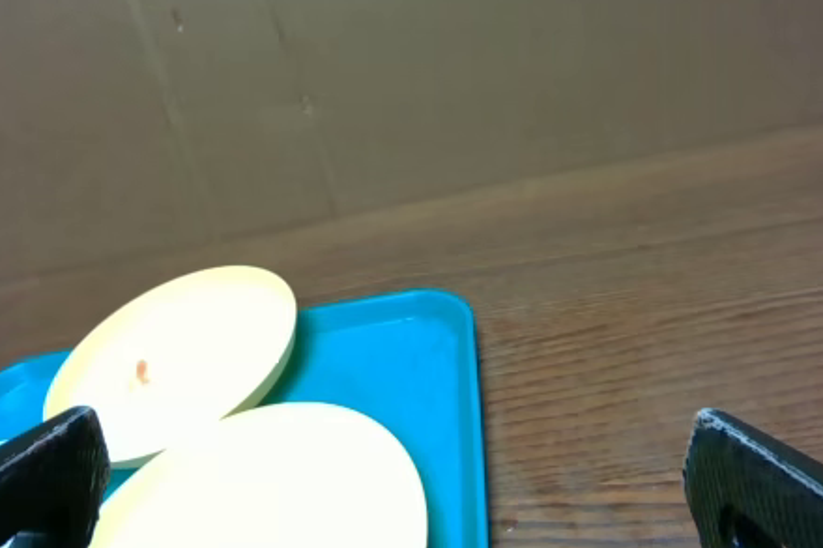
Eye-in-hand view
tool tip to the light blue plate @ column 384, row 358	32.2 centimetres
